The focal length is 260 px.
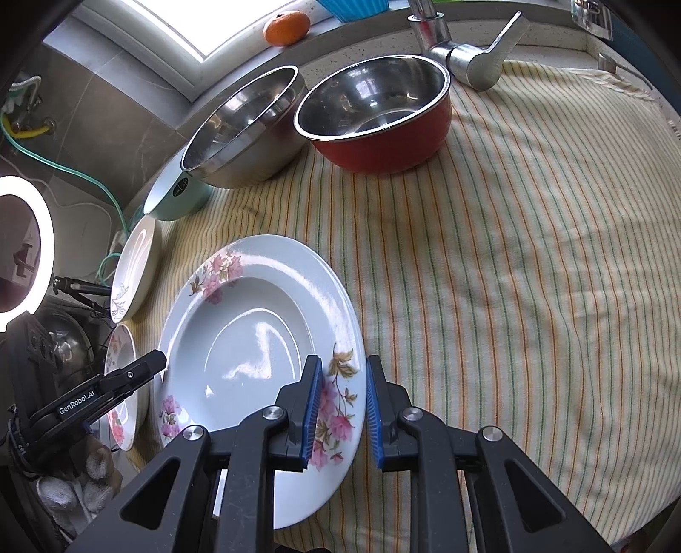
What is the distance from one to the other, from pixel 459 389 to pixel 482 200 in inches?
4.53

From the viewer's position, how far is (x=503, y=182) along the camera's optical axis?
138mm

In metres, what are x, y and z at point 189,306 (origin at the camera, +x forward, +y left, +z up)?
(0.195, 0.128, -0.010)

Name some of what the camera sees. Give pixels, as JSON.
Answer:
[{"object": "tap", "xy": [468, 59]}, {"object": "ring light", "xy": [25, 246]}]

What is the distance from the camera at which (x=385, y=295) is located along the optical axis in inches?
6.14

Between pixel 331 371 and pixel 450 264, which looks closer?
pixel 331 371

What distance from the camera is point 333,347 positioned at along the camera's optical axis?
0.405 feet

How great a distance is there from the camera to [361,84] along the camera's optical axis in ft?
0.527

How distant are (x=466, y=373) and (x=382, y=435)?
75mm

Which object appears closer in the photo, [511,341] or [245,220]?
[511,341]

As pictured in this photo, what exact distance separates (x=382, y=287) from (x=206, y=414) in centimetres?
16.5

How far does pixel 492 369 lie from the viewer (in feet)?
0.391

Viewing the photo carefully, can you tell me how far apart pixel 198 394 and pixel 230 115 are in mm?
287

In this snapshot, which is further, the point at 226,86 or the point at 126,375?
the point at 226,86

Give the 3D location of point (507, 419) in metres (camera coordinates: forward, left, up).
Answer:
(0.108, -0.087, -0.066)

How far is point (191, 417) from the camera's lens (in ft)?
0.558

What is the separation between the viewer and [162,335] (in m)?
0.198

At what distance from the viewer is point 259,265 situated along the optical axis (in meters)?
0.166
